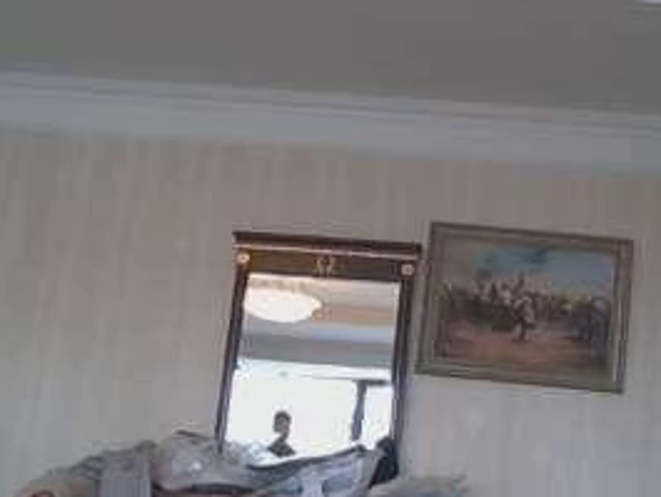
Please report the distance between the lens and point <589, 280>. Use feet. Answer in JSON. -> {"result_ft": 12.5}
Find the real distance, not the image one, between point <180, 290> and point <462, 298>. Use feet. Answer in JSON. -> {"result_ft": 3.7}
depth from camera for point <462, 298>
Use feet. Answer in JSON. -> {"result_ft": 12.6}
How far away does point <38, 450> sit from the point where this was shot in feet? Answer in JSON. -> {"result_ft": 13.0}
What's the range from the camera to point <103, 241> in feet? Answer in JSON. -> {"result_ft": 13.6}
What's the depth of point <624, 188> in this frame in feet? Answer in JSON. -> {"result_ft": 12.7}
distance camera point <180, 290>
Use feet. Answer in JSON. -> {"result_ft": 13.3}
